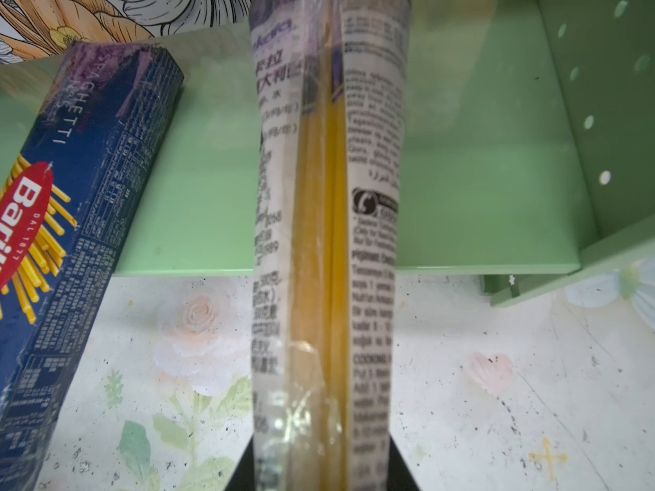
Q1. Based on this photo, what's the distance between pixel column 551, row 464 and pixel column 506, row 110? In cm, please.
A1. The distance is about 24.1 cm.

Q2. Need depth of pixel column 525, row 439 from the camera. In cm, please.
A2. Pixel column 525, row 439 sits about 21.2 cm away.

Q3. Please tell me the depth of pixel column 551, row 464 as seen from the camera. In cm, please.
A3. Roughly 20.5 cm.

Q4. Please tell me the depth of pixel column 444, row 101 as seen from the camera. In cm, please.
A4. 17.2 cm from the camera.

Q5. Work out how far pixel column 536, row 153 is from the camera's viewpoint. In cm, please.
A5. 15.3 cm.

